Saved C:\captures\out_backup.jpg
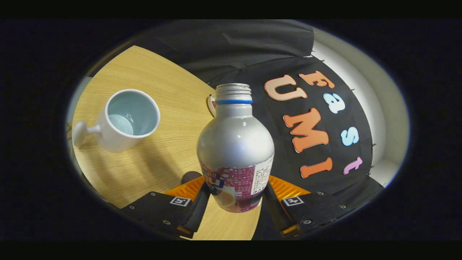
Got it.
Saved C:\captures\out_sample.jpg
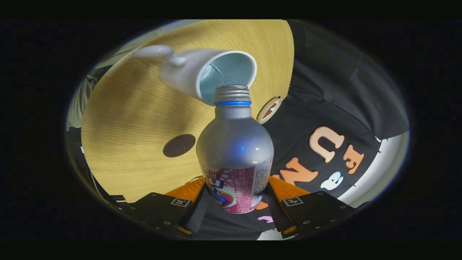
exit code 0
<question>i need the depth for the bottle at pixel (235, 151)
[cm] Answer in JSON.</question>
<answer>{"result_cm": 8.1}</answer>
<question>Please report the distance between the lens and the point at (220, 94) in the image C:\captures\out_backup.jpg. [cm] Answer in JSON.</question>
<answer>{"result_cm": 8.6}</answer>
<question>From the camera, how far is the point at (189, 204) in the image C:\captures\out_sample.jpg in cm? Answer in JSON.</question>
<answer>{"result_cm": 6.7}</answer>
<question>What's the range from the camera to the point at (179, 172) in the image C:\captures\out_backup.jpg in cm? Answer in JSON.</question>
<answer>{"result_cm": 26.6}</answer>
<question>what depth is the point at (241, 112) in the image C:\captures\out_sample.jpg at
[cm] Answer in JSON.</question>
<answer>{"result_cm": 8.9}</answer>
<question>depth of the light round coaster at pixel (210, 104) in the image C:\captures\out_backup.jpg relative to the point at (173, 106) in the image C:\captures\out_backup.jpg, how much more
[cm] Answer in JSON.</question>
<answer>{"result_cm": 34.3}</answer>
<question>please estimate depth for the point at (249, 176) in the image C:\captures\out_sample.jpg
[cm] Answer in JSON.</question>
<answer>{"result_cm": 8.6}</answer>
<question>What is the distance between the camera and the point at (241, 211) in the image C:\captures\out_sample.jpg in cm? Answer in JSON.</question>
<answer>{"result_cm": 11.1}</answer>
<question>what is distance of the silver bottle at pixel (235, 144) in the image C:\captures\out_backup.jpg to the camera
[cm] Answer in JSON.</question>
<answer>{"result_cm": 8.0}</answer>
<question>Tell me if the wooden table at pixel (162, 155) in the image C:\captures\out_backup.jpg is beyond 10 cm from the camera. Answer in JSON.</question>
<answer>{"result": true}</answer>
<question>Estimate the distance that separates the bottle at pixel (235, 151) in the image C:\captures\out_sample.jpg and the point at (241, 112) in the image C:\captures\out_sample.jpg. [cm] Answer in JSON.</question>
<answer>{"result_cm": 3.4}</answer>
